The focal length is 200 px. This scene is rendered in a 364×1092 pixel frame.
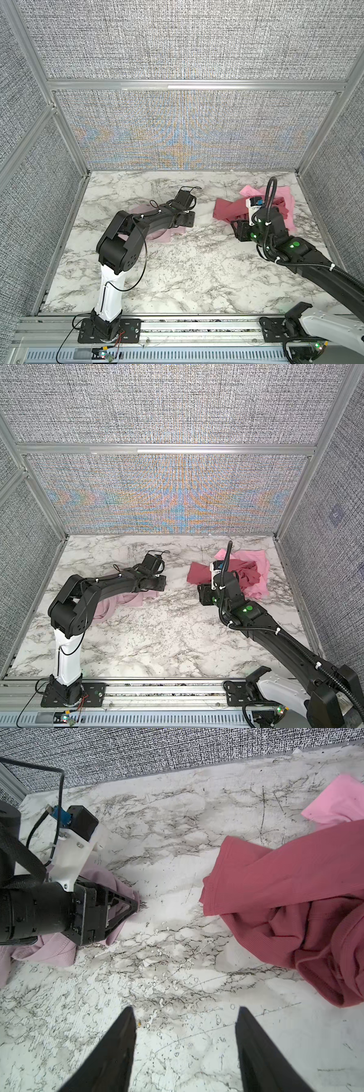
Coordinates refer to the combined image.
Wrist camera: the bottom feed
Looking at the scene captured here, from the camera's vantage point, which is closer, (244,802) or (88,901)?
(88,901)

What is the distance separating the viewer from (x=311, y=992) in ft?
0.744

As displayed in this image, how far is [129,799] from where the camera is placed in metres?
0.471

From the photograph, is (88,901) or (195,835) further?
(195,835)

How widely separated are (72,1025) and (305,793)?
496 millimetres

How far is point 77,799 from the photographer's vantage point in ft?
1.772

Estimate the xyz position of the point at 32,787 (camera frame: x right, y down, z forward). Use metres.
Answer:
(-0.486, -0.374, 0.661)

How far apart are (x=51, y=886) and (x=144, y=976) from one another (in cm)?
16.0

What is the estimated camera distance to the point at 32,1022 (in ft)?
1.065

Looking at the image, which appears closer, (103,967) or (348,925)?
(348,925)

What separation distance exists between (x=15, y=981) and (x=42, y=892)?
0.244 m

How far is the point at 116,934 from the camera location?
334mm

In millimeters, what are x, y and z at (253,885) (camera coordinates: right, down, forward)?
(90, -29, 256)

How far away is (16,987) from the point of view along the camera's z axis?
0.362 m

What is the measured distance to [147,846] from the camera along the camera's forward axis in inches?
15.45

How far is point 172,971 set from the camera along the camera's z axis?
0.286 meters

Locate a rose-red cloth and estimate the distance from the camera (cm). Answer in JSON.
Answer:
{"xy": [345, 892], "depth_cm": 18.9}

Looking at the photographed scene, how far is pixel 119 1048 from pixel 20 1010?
371mm
